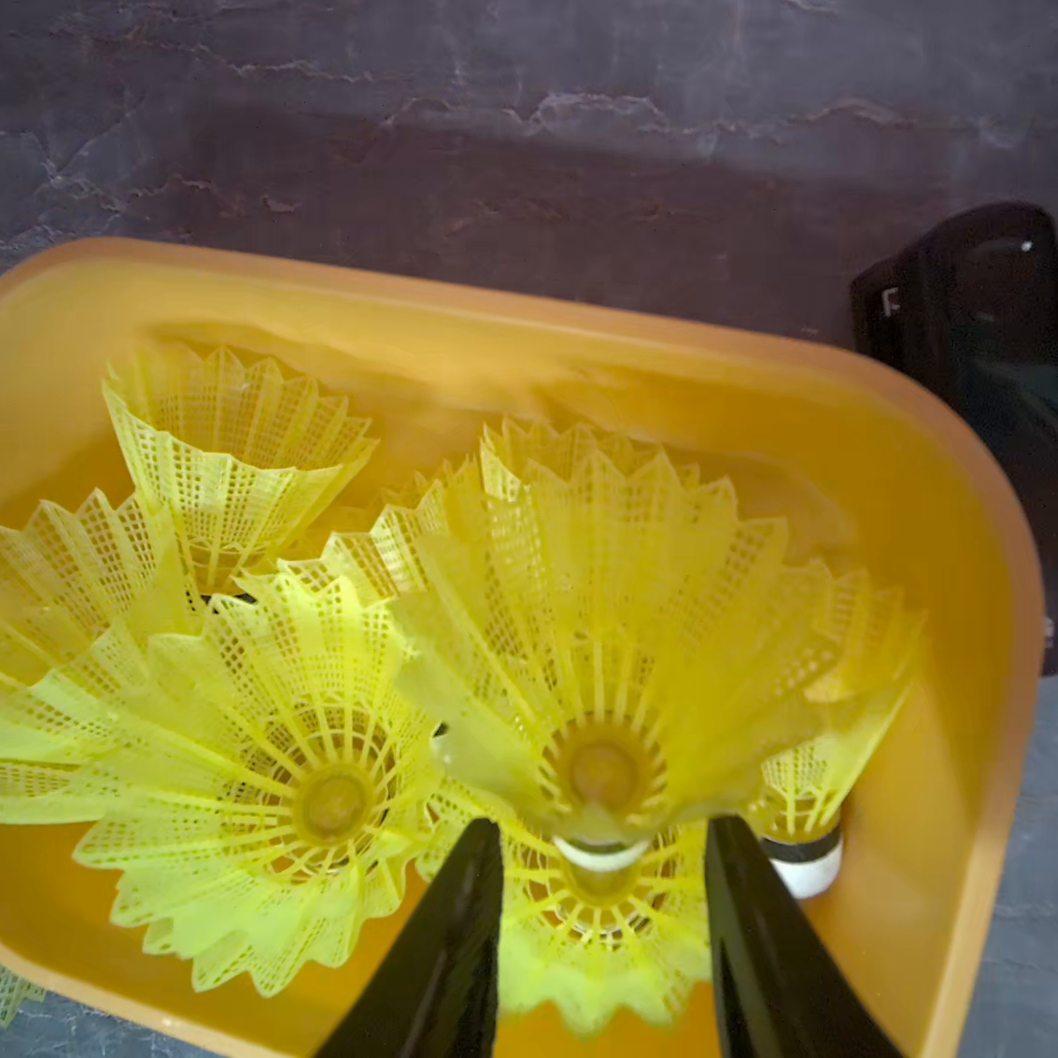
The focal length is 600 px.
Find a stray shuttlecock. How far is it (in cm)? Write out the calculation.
Position in the image: (273, 773)
Endpoints: (126, 724), (423, 848)
Apparent span = √((423 - 126)² + (848 - 724)²) = 322 px
Actual span ≈ 7.0 cm
Depth = focal length × actual span / apparent span = 600 × 7.0 / 322 = 13.0 cm
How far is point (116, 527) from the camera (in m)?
0.15
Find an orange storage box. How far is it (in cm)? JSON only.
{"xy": [9, 391], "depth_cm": 14.2}
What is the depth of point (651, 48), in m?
0.17
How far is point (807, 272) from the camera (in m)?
0.17
